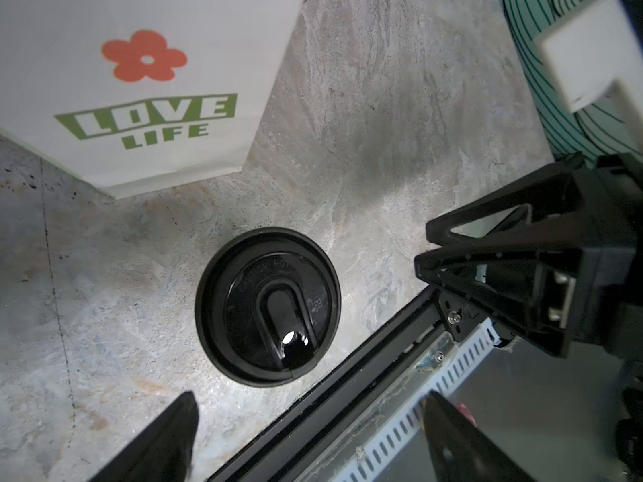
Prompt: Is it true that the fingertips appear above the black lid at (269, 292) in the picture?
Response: no

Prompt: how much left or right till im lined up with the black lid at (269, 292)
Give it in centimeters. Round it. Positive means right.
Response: -2

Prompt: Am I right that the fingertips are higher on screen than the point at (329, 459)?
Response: yes

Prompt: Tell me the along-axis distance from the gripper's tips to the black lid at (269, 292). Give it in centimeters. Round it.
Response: 6

